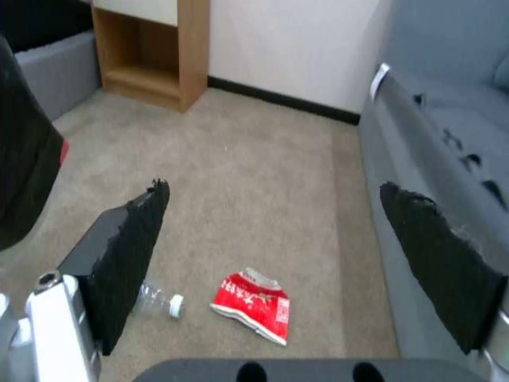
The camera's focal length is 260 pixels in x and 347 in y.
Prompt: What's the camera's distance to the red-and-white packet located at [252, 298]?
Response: It's roughly 56.4 cm from the lens.

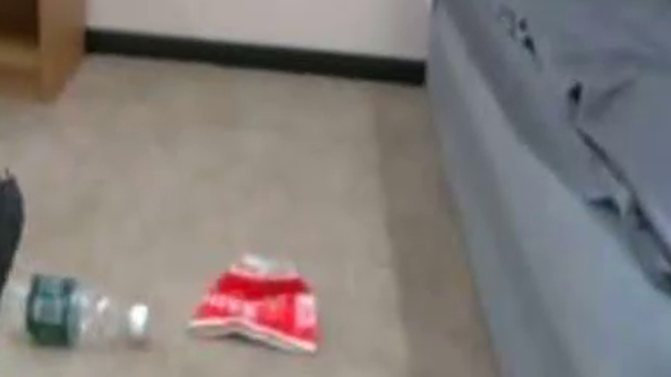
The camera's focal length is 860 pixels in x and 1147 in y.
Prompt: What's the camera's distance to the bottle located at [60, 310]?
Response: It's roughly 107.4 cm from the lens.

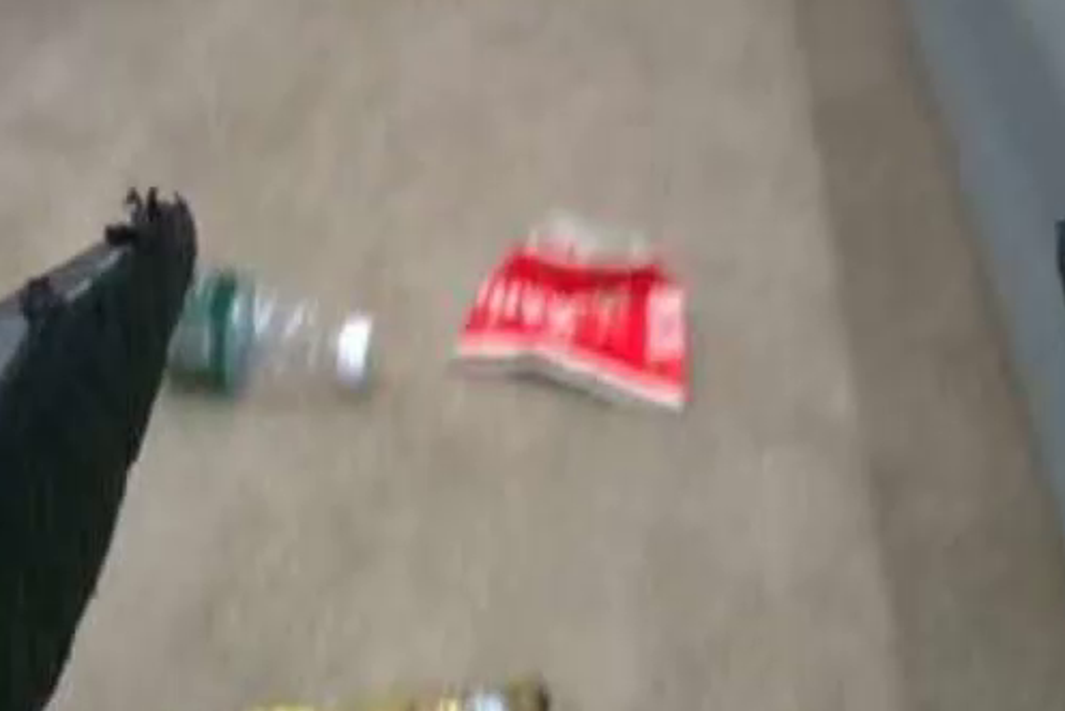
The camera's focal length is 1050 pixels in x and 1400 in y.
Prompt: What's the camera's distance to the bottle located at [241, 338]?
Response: It's roughly 72.0 cm from the lens.

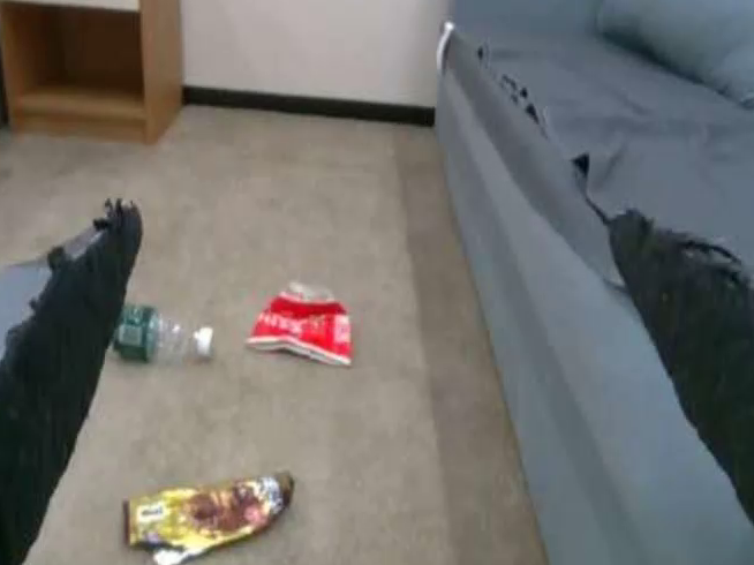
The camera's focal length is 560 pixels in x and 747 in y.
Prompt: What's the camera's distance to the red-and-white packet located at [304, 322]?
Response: It's roughly 93.9 cm from the lens.

